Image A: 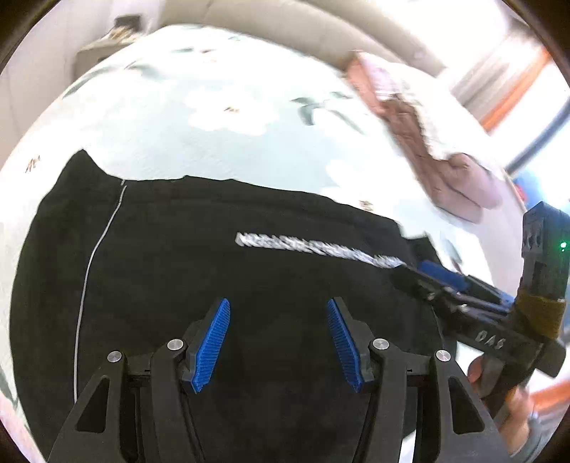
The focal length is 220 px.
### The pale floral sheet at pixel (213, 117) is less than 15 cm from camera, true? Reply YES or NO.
NO.

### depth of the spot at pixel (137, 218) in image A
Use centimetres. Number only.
13.7

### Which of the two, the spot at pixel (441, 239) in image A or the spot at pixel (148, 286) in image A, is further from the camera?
spot at pixel (441, 239) in image A

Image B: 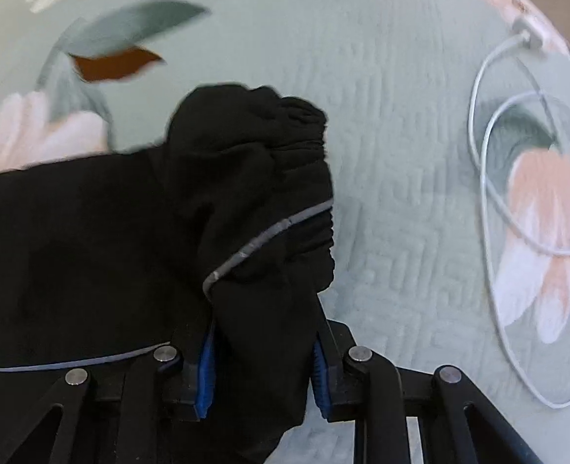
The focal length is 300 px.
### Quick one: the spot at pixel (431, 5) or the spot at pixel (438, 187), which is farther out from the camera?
spot at pixel (431, 5)

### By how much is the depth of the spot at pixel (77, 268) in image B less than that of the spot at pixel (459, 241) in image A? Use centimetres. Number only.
49.0

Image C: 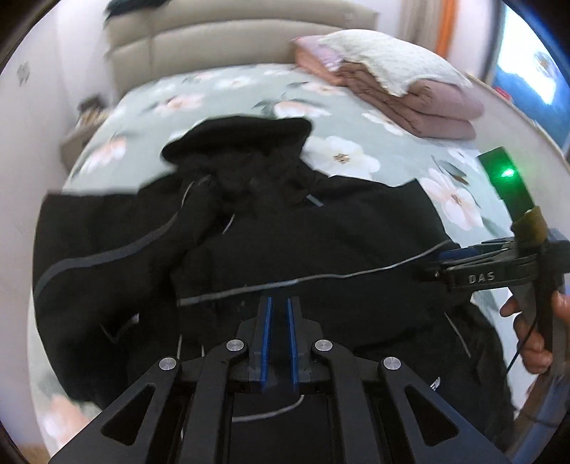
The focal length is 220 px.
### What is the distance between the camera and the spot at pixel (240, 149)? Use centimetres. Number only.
39.2

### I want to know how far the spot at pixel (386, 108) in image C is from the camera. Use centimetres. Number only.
68.6

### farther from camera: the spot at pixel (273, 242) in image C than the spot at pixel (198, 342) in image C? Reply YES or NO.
YES.

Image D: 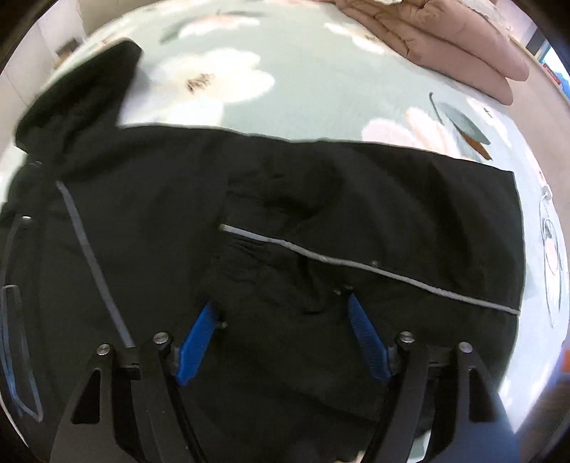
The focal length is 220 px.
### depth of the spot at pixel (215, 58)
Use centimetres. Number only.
24.4

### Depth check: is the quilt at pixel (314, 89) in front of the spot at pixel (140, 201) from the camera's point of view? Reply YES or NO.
NO.

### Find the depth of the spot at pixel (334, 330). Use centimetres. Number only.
12.4

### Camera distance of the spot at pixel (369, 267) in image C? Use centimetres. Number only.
27.1

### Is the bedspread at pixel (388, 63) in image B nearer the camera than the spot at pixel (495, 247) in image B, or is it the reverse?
spot at pixel (495, 247) in image B

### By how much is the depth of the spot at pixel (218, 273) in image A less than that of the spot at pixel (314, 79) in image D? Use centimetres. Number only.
10.1

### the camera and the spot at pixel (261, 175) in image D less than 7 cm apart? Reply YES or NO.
NO.

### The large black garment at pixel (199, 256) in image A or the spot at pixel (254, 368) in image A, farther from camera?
large black garment at pixel (199, 256) in image A

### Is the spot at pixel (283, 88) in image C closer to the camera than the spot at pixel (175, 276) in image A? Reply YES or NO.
NO.

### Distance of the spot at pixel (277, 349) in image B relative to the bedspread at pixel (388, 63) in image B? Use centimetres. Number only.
22.2

